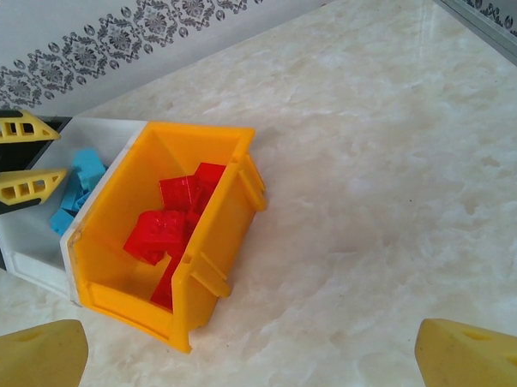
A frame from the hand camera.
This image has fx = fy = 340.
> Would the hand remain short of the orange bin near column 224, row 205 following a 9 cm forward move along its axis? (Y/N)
Y
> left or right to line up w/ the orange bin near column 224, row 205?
Left
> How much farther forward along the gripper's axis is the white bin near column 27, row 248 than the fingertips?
~23.6 cm
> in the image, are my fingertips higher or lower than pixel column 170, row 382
Higher
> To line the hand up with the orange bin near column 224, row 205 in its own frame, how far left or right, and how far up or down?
Left by 1.9 cm, down by 3.9 cm
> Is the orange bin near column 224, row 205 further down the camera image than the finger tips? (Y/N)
N
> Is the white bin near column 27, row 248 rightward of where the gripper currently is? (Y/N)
N
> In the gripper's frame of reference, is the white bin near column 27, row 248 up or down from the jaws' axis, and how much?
Down by 12.2 cm
